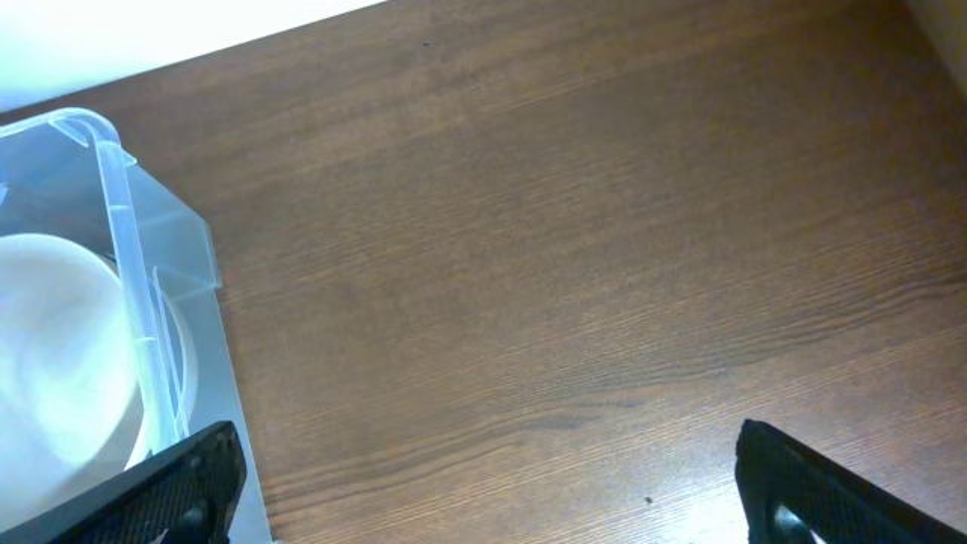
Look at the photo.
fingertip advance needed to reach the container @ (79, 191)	25.0 centimetres
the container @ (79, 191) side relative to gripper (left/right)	left
